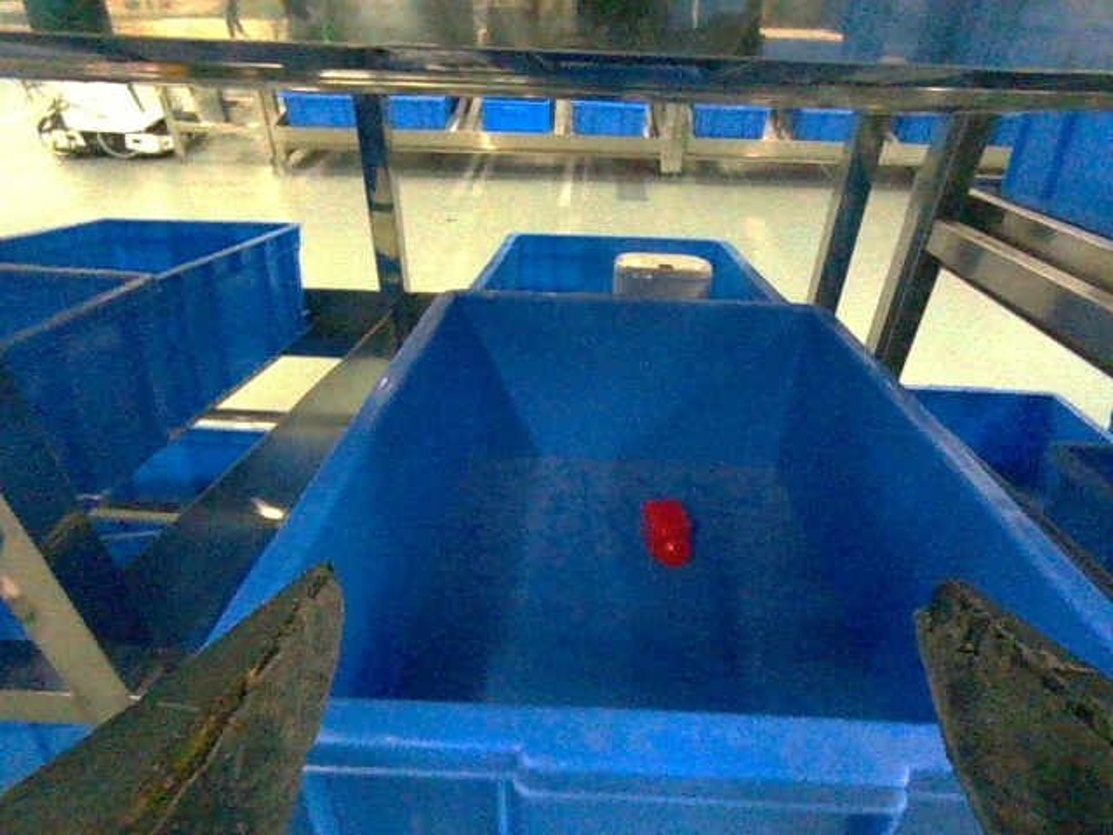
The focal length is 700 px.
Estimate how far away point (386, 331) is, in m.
1.030
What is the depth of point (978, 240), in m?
0.836
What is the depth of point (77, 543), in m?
0.394
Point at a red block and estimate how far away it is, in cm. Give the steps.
Location: (665, 533)
Edge pixels: (665, 500), (671, 566)
Span in pixels = sqrt((671 - 665)^2 + (566 - 500)^2) = 66 px
Physical span ≈ 5.7 cm
Depth = focal length * physical span / span in pixels = 700 * 5.7 / 66 = 60.5 cm
